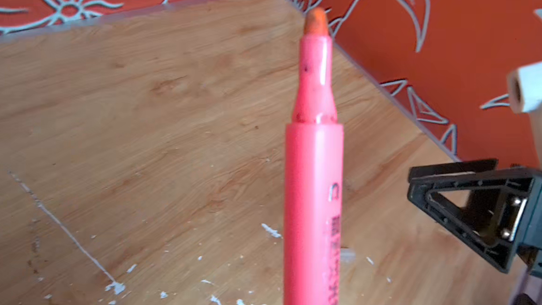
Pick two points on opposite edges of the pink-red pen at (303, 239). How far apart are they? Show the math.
Real size ≈ 1.4 cm
Edges: (283, 239), (340, 240)
Apparent size = √((340 − 283)² + (240 − 239)²) = 57 px
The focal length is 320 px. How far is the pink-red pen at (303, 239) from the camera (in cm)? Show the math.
Depth = focal length × real size / apparent size = 320 × 1.4 / 57 = 7.9 cm
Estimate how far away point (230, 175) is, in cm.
42.9
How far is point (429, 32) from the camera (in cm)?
61.0
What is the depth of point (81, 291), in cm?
30.8
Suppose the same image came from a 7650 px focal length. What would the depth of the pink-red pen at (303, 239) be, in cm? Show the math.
Depth = focal length × real size / apparent size = 7650 × 1.4 / 57 = 187.9 cm
